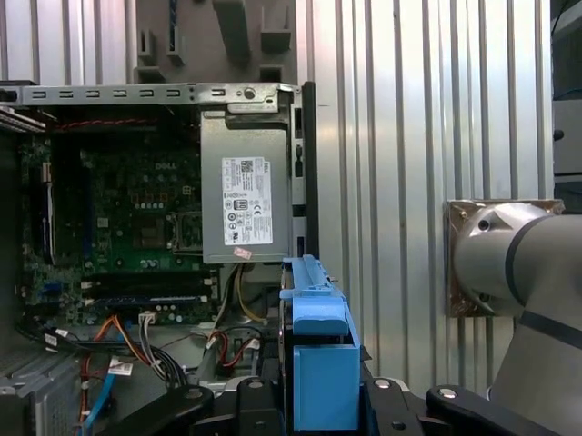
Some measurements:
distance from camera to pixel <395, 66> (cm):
49
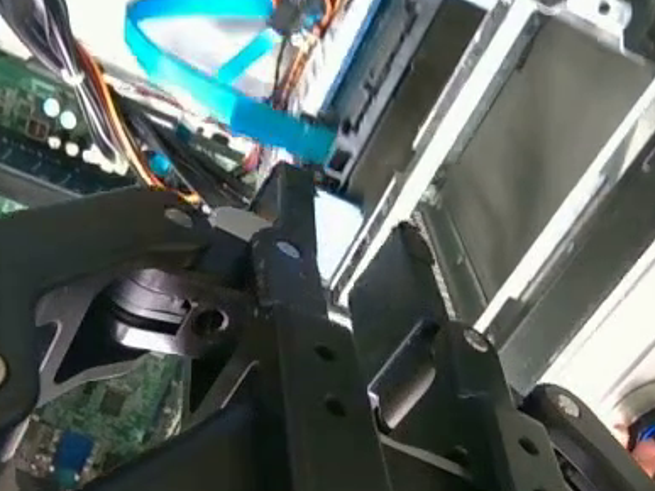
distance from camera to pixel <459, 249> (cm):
32
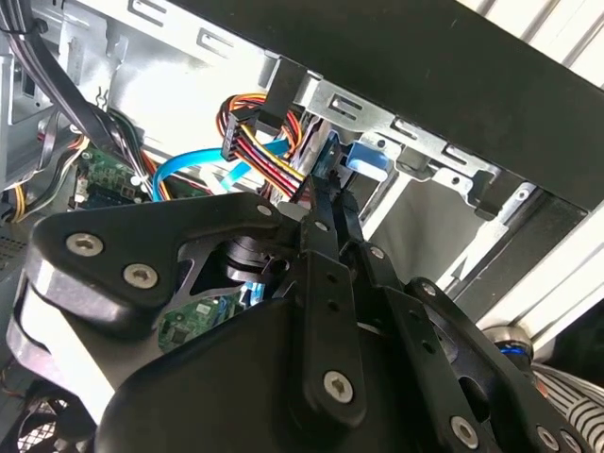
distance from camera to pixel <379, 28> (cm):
11
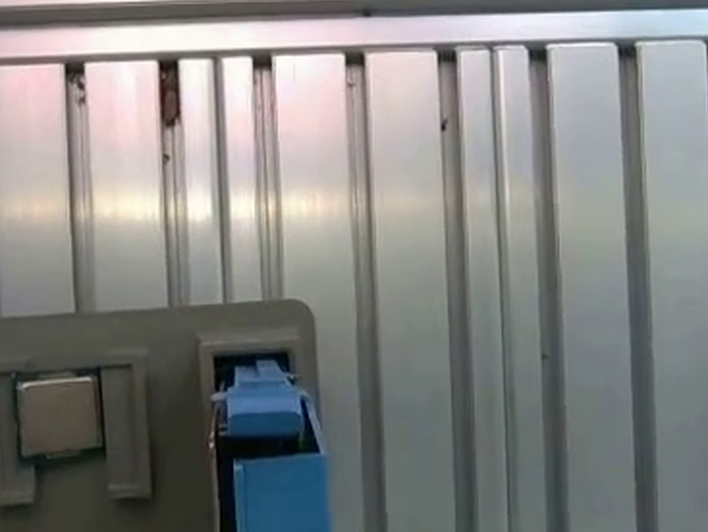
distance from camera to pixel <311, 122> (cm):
33
